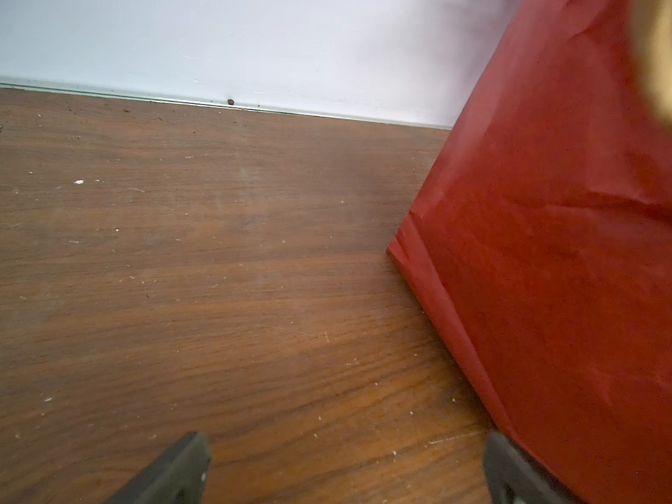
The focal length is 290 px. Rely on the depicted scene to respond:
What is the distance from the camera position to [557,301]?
0.145 m

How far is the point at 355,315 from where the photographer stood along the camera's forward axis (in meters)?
0.232

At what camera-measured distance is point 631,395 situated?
0.403 feet

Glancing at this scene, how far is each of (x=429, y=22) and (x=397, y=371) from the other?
0.447 m

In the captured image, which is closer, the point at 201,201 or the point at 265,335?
the point at 265,335

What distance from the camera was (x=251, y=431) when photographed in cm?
16.7

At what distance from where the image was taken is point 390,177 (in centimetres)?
37.0

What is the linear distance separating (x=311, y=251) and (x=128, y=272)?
138mm

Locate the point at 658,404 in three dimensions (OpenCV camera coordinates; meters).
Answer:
(0.138, 0.060, 0.116)

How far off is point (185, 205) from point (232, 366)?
0.148m

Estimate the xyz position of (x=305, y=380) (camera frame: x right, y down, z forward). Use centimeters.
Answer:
(-2.1, 8.3, 19.2)

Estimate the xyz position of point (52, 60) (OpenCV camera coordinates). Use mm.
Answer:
(-295, -186, 317)

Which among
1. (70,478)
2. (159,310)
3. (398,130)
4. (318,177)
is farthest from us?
(398,130)

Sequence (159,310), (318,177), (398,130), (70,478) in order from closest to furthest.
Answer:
(70,478)
(159,310)
(318,177)
(398,130)

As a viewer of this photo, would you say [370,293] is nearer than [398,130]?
Yes

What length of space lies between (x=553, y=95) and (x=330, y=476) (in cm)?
22.0

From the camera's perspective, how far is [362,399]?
0.631 feet

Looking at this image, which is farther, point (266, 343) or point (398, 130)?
point (398, 130)

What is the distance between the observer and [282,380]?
0.618 ft

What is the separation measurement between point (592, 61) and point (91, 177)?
0.344 m

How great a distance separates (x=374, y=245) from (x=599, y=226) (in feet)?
0.589

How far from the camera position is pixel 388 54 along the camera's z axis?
1.416ft

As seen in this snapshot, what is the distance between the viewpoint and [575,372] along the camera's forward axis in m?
0.141
